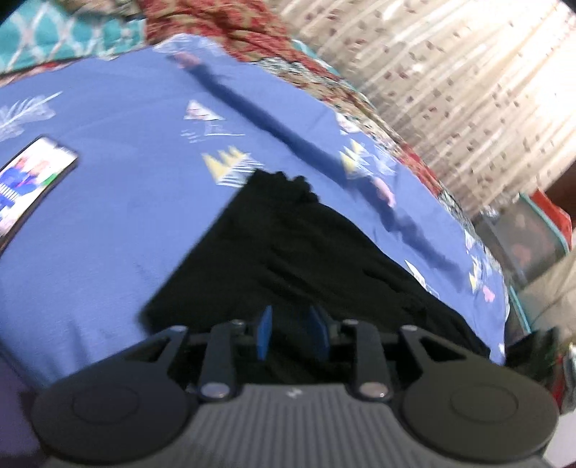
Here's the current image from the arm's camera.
**What is the depth value of the pale curtain seen at (450,72) (centimeters)? Answer in a sentence.**
From the viewpoint of this photo, the pale curtain seen at (450,72) is 97.7 centimeters away.

**how far away is the box seen at (521,238) from the camera in this shot
(in centimeters) Answer in a sentence.**
The range from the camera to the box seen at (521,238) is 104.5 centimeters.

**From this vantage point, how far off is the red patterned blanket seen at (251,28) (centimeters)? Answer in a sentence.**
The red patterned blanket seen at (251,28) has a depth from the camera of 64.0 centimeters.

**How far from the camera would you say the point at (236,174) is (centimeters)? Answer in a sentence.**
The depth at the point at (236,174) is 38.0 centimeters.

**How far is the point at (426,396) from me, looking through this camera (centimeters)? Answer in a sentence.**
Looking through the camera, the point at (426,396) is about 5.3 centimeters away.

